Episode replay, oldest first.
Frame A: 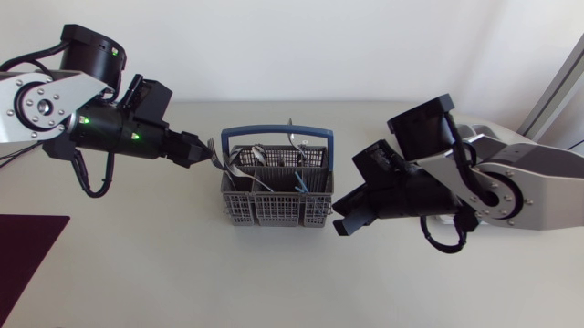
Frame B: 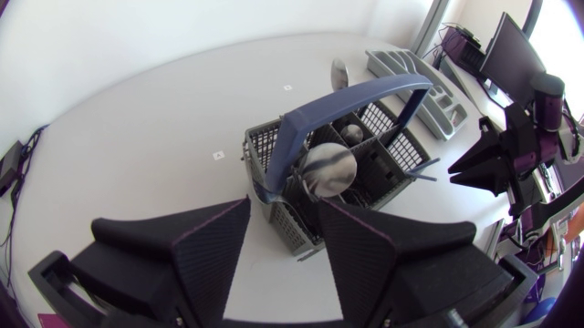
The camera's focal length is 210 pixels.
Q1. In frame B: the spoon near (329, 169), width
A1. 46 mm.

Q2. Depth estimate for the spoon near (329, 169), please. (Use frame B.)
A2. 158 mm.

